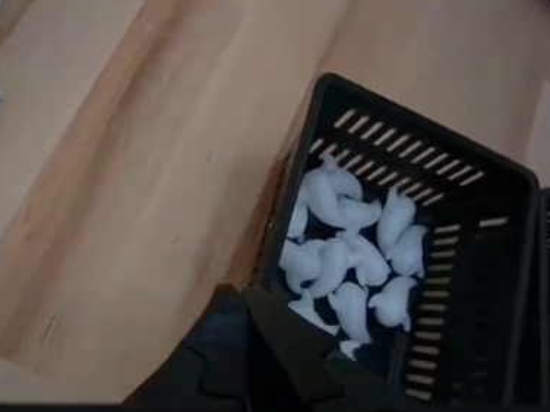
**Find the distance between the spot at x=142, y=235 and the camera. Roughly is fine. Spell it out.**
twenty centimetres

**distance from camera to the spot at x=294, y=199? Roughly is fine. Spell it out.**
eighteen centimetres

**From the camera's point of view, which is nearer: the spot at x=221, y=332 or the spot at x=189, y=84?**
the spot at x=221, y=332

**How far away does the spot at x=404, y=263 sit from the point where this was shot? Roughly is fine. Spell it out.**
twenty-four centimetres

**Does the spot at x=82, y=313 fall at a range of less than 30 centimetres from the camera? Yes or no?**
yes

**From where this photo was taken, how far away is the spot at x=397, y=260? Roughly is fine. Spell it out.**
twenty-four centimetres

